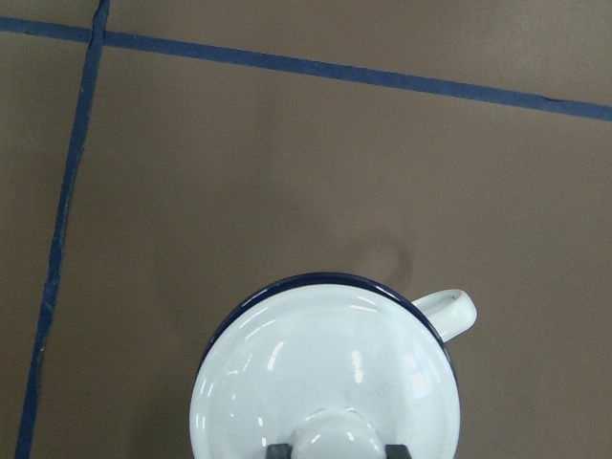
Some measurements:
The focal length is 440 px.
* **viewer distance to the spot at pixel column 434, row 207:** 11 in.
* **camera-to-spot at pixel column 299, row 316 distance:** 7 in.
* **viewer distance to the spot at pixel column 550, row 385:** 11 in.
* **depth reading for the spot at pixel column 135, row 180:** 11 in.
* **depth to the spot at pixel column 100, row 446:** 11 in.
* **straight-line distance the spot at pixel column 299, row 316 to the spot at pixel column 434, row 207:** 6 in.
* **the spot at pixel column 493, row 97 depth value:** 11 in.
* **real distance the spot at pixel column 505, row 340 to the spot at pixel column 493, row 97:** 6 in.
